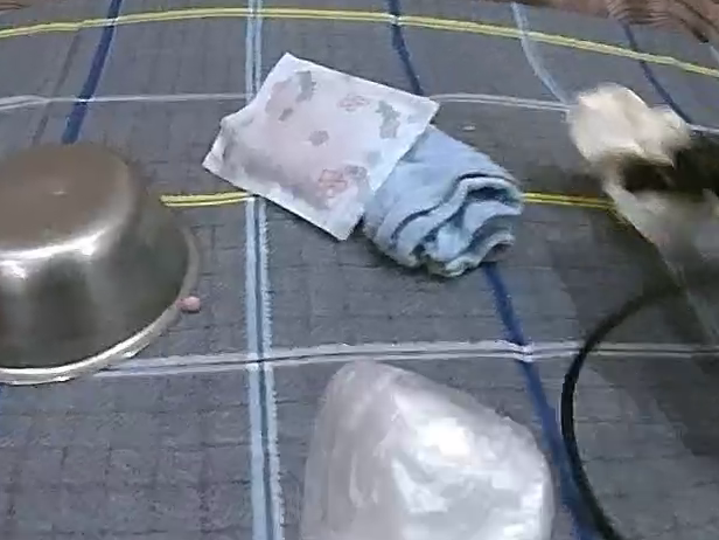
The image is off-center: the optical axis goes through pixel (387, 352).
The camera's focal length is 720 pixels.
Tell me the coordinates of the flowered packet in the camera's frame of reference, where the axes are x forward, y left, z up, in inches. (12.7, 0.9, 4.4)
